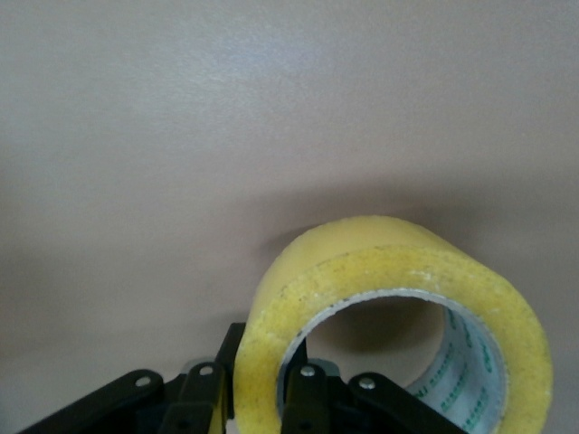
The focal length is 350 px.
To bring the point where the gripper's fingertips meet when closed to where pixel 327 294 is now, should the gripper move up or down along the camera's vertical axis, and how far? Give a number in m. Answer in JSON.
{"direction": "up", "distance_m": 0.036}

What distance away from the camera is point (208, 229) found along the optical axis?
0.622 ft

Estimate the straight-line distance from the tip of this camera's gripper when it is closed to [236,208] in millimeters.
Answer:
71

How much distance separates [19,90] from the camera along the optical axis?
0.603ft

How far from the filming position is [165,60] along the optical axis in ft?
0.568

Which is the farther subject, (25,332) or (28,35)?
(25,332)

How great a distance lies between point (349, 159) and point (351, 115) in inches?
0.84

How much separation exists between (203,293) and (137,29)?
14.1 centimetres

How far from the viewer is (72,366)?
0.218 meters

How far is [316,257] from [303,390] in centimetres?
4.1

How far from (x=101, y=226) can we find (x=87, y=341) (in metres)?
0.076

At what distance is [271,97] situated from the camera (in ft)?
0.563

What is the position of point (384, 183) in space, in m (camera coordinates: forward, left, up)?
(0.175, -0.046, 0.018)

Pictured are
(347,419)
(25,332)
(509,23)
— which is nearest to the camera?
(347,419)

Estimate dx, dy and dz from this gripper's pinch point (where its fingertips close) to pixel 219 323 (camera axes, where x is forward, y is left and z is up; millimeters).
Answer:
(37, 31, -1)

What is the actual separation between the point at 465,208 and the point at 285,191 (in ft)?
0.297

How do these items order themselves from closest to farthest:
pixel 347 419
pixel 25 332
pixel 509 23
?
pixel 347 419 < pixel 509 23 < pixel 25 332

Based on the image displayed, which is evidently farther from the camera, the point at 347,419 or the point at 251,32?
the point at 251,32

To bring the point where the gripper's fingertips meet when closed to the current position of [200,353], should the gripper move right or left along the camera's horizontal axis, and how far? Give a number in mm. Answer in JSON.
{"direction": "left", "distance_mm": 43}

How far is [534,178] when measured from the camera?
0.167m

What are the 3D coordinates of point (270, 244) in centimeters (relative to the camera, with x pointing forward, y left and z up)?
(18.8, 1.1, -1.4)

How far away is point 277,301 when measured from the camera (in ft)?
0.372

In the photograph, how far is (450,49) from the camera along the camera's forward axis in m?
0.159

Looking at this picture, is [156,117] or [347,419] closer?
[347,419]

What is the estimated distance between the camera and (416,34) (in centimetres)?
15.9

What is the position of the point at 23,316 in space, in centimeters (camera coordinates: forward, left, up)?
(21.4, 16.6, -6.0)

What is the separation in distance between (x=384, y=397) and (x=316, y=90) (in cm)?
13.3
